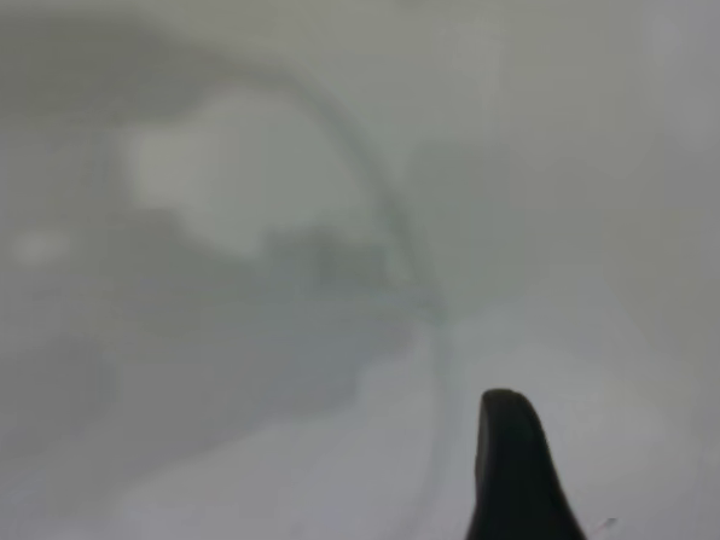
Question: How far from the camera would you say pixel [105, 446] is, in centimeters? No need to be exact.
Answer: About 21 centimeters

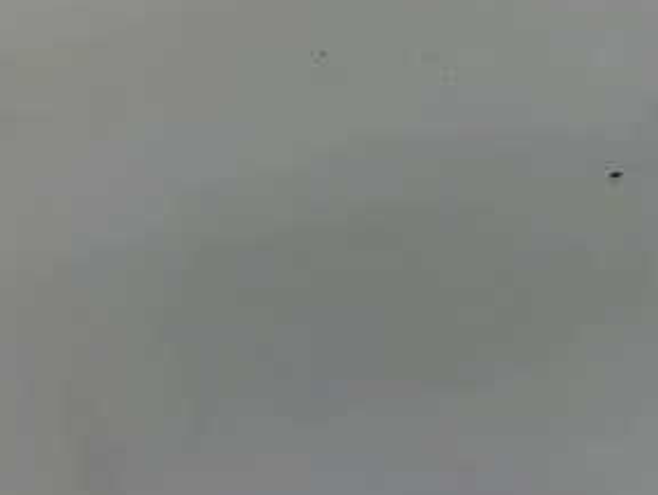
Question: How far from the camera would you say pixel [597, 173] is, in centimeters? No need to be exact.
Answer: About 45 centimeters

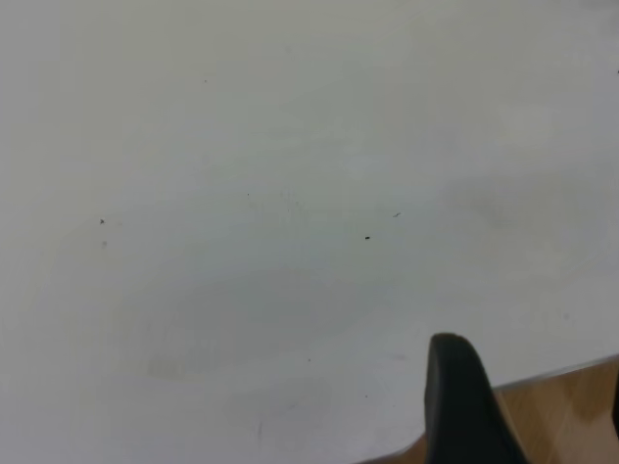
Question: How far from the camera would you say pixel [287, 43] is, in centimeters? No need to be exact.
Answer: About 56 centimeters

